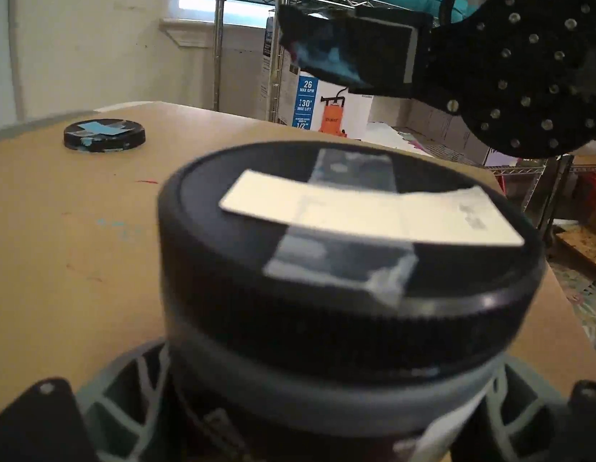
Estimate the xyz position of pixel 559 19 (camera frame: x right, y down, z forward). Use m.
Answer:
(0.110, -0.091, 0.124)

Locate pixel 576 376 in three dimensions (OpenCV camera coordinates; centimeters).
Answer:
(12.5, 6.6, 13.4)

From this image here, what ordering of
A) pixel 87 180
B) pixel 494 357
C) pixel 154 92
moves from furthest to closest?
pixel 154 92
pixel 87 180
pixel 494 357

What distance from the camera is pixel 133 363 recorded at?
0.085 metres

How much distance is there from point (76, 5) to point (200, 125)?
0.760m

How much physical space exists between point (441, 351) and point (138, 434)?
0.059m

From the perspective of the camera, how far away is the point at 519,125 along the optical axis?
146 millimetres

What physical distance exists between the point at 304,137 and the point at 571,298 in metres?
1.400

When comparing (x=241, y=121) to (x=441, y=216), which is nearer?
(x=441, y=216)

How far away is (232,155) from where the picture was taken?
78 millimetres

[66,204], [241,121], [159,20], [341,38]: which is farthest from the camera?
[159,20]

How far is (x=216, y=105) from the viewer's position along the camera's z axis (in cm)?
104.8

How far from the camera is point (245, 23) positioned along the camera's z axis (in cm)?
102.4

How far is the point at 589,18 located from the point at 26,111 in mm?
1176

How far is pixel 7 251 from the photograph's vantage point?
0.161 meters

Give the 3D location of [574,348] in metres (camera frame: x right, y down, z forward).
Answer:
(0.137, 0.058, 0.150)

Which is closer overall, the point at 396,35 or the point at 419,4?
the point at 396,35

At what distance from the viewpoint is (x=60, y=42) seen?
32.76 inches

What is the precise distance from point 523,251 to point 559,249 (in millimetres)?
1984

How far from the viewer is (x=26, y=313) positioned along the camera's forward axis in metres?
0.130

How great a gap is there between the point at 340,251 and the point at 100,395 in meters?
0.063

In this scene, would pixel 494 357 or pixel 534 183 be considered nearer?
pixel 494 357

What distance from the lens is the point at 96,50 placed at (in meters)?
0.881
